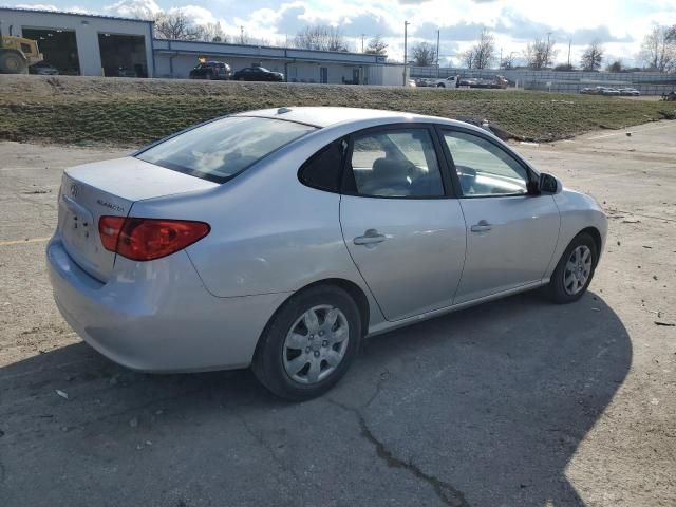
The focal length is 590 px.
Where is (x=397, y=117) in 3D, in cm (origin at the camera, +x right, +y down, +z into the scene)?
(40, -91, 400)

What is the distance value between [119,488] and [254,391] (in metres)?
1.03

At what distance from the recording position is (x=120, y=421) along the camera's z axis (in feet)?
10.5

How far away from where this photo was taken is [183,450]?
2.99m

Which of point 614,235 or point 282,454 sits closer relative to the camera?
point 282,454

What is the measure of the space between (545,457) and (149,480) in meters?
1.97

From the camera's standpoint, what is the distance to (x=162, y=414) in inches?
130

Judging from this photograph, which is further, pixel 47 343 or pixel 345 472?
pixel 47 343

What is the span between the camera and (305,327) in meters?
3.40

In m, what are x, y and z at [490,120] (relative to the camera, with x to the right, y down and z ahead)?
(6.83, -5.93, 26.56)

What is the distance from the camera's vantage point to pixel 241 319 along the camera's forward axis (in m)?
3.09

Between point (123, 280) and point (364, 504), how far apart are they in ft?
5.20

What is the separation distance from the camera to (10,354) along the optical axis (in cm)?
388

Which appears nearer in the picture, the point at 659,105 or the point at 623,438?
the point at 623,438

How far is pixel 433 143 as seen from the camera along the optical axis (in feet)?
13.4

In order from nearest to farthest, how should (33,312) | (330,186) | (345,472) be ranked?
(345,472) < (330,186) < (33,312)

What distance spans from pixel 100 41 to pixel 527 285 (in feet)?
212

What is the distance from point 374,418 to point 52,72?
50141mm

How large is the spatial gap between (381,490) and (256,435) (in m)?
0.75

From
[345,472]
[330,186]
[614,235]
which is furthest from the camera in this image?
[614,235]

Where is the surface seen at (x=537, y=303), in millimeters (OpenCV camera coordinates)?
(1758, 443, 5238)

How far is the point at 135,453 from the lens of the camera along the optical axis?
295 centimetres

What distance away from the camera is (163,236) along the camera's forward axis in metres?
2.90
